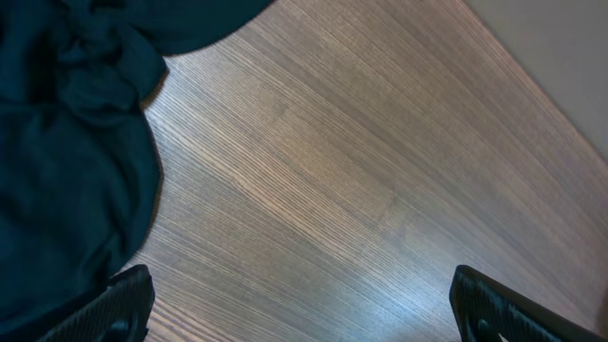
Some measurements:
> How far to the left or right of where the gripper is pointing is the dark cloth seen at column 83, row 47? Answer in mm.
176 to the left
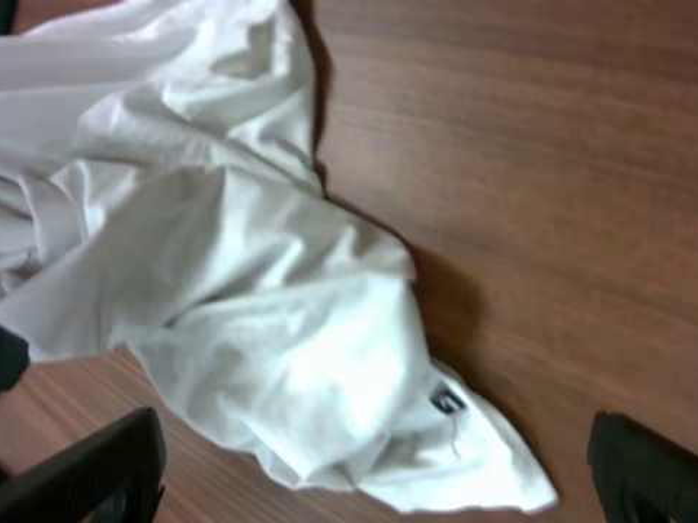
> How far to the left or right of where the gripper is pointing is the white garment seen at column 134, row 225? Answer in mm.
154 to the left
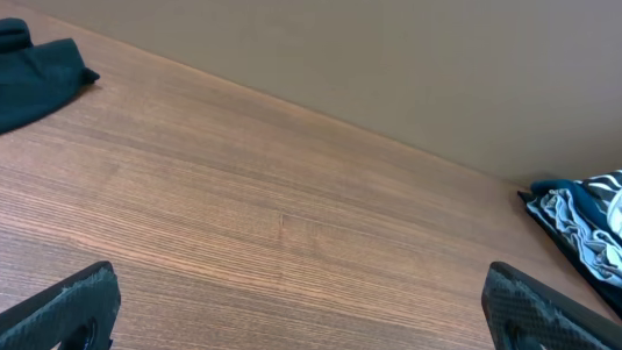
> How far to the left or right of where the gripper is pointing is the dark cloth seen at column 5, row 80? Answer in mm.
293 to the left
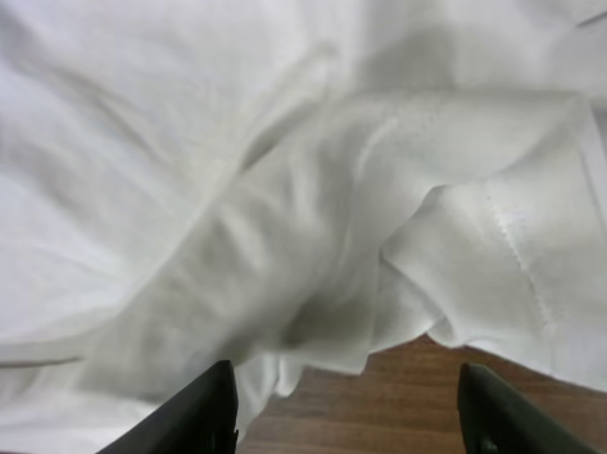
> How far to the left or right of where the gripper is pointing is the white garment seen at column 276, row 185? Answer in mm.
26 to the left
